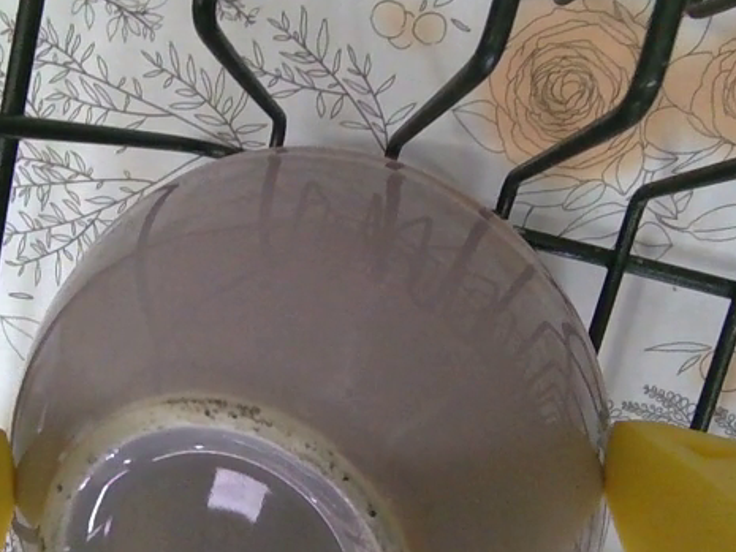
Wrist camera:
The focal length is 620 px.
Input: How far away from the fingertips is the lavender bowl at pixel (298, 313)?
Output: I'd put it at 28 millimetres.
